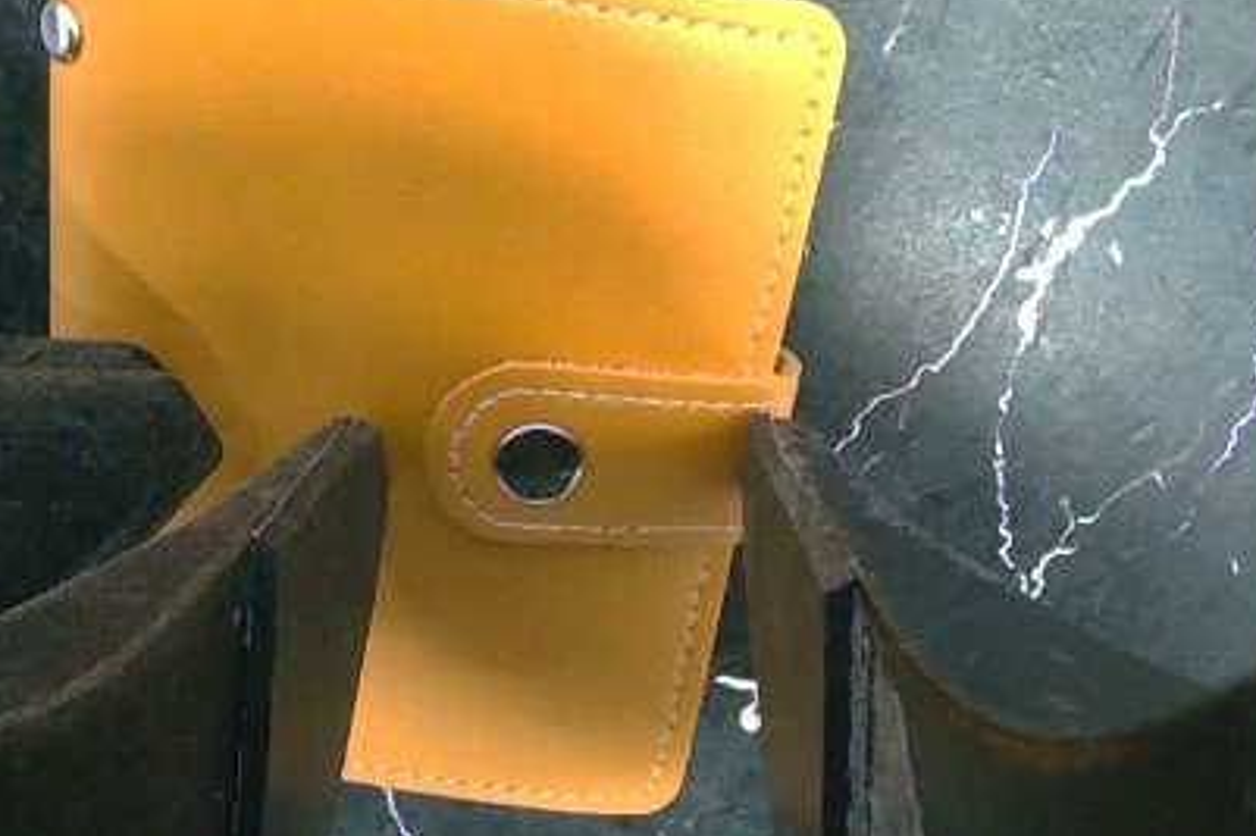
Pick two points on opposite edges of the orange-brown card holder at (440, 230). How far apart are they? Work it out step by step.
True size ≈ 8.2 cm
Edge pixels: (52, 296), (790, 404)
Size in the image = √((790 − 52)² + (404 − 296)²) = 746 px
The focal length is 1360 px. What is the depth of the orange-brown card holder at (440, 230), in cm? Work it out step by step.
Distance = focal length × true size ÷ size in the image = 1360 × 8.2 ÷ 746 = 14.9 cm
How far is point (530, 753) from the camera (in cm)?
16.6
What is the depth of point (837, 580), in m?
0.095
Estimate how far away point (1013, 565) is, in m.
0.171
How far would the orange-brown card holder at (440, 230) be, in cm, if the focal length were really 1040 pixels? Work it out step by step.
Distance = focal length × true size ÷ size in the image = 1040 × 8.2 ÷ 746 = 11.4 cm
